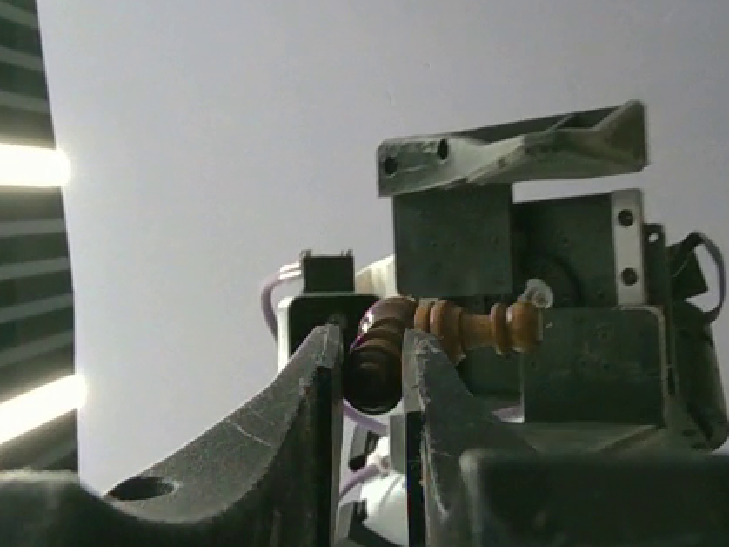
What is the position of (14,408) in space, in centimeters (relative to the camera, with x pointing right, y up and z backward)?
(-122.7, -47.3, -274.6)

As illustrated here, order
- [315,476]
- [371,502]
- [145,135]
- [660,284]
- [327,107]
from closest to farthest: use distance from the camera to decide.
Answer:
[315,476]
[660,284]
[371,502]
[327,107]
[145,135]

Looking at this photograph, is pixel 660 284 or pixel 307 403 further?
pixel 660 284

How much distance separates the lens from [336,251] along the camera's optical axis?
2.754 ft

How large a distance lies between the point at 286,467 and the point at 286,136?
768 mm

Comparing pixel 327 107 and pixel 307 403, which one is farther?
pixel 327 107

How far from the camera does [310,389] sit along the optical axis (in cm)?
10.9

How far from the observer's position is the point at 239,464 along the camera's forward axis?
81mm

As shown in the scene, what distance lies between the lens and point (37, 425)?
2.827m

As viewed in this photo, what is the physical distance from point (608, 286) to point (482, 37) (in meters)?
0.549

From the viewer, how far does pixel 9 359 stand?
274.4 centimetres

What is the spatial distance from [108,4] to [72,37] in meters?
0.060

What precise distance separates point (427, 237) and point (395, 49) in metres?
0.535

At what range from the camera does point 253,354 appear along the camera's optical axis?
891mm

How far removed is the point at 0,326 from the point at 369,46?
2313 millimetres

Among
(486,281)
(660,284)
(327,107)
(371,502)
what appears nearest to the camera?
(660,284)

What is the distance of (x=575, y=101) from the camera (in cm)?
74.9

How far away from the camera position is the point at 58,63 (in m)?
0.872

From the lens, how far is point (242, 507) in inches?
2.43

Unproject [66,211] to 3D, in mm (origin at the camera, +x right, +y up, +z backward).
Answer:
(-353, 74, -919)

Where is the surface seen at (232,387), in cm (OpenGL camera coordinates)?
(-15.4, -13.4, -90.6)

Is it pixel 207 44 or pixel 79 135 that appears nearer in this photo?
pixel 207 44

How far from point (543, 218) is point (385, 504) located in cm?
28.3
